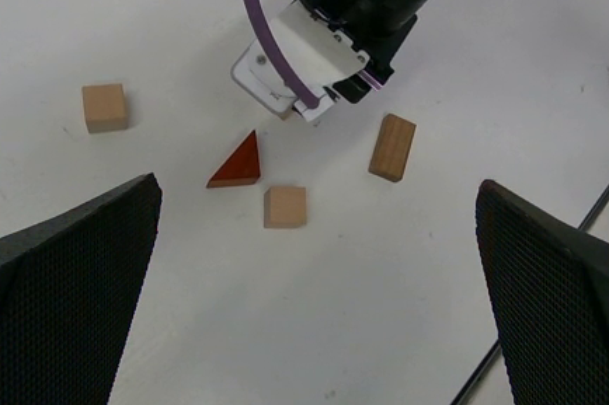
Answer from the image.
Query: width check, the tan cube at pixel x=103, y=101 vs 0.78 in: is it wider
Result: Yes.
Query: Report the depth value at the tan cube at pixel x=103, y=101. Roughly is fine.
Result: ~17 in.
